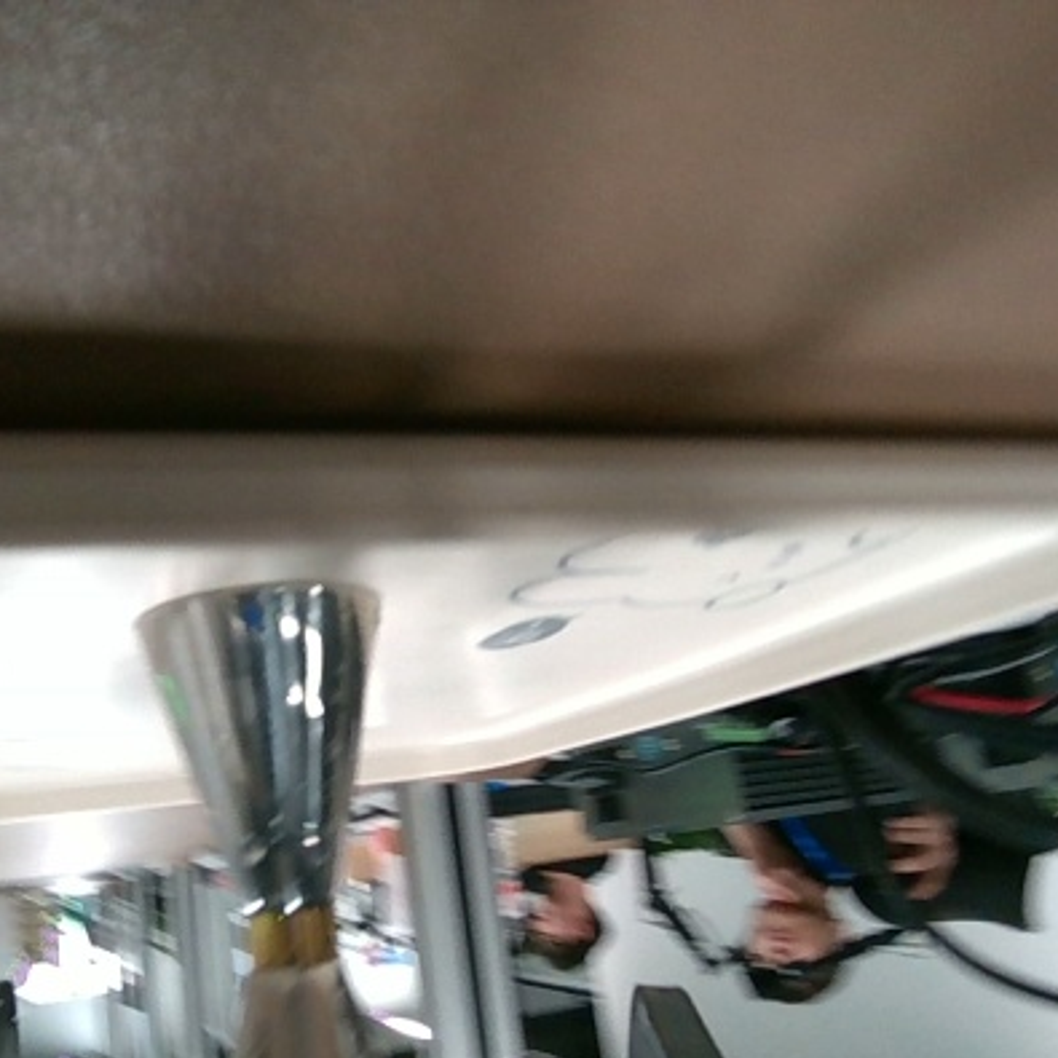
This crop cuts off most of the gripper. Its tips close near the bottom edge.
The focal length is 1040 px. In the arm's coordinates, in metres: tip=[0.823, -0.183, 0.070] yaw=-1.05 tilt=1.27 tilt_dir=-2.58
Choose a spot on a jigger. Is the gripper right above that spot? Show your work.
Jigger: pixel (258, 662)
Going straight down, the gripper lands at: (267, 620)
Offset right in the picture ≈ 0.002 m
Offset up in the picture ≈ 0.035 m (as if seen from straight overhead; perspective puts the point's pixel below the landing spot)
Picture right, in the arm's axes = (cos(yaw), sin(yaw)) = (cos(-1.05), sin(-1.05)) = (0.498, -0.867)
Picture up, in the arm's axes = (-sin(yaw), cos(yaw)) = (0.867, 0.498)
Move = offset right × picture right + offset up × picture up = 0.002 × (0.498, -0.867) + 0.035 × (0.867, 0.498) = (0.031, 0.016) m
New position = tip + move = (0.823, -0.183) + (0.031, 0.016) = (0.854, -0.167) m
Length of the move = √(0.031² + 0.016²) = 0.035 m
Lined up (within 0.02 m)? 0.035 ≥ 0.02, so no
